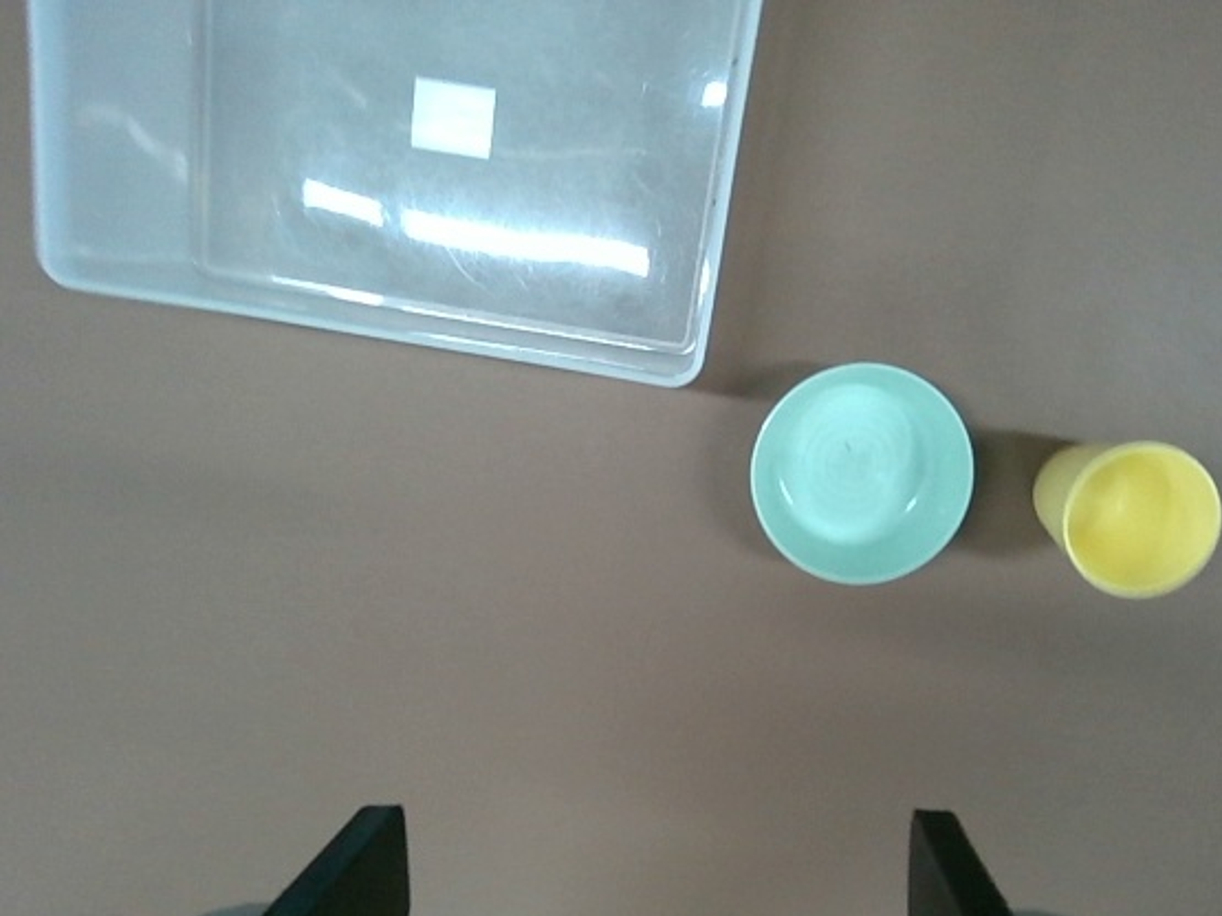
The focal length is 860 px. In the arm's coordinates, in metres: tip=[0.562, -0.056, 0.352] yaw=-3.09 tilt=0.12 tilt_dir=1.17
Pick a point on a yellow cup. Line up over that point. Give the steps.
Yellow cup: at (1141, 518)
Spot straight below the gripper: (725, 524)
Offset right in the picture ≈ 0.231 m
Offset up in the picture ≈ 0.007 m
Picture right, in the arm's axes = (cos(yaw), sin(yaw)) = (cos(-3.09), sin(-3.09)) = (-0.999, -0.052)
Picture up, in the arm's axes = (-sin(yaw), cos(yaw)) = (0.052, -0.999)
Move = offset right × picture right + offset up × picture up = 0.231 × (-0.999, -0.052) + 0.007 × (0.052, -0.999) = (-0.230, -0.019) m
New position = tip + move = (0.562, -0.056) + (-0.230, -0.019) = (0.332, -0.075) m
Length of the move = √((-0.230)² + (-0.019)²) = 0.231 m
Already lined up (within 0.02 m)? 0.231 ≥ 0.02, so no
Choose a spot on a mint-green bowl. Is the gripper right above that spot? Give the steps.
Mint-green bowl: at (862, 474)
Spot straight below the gripper: (725, 524)
Offset right in the picture ≈ 0.082 m
Offset up in the picture ≈ 0.030 m
Picture right, in the arm's axes = (cos(yaw), sin(yaw)) = (cos(-3.09), sin(-3.09)) = (-0.999, -0.052)
Picture up, in the arm's axes = (-sin(yaw), cos(yaw)) = (0.052, -0.999)
Move = offset right × picture right + offset up × picture up = 0.082 × (-0.999, -0.052) + 0.030 × (0.052, -0.999) = (-0.080, -0.034) m
New position = tip + move = (0.562, -0.056) + (-0.080, -0.034) = (0.482, -0.090) m
Length of the move = √((-0.080)² + (-0.034)²) = 0.087 m
Lined up (within 0.02 m)? 0.087 ≥ 0.02, so no
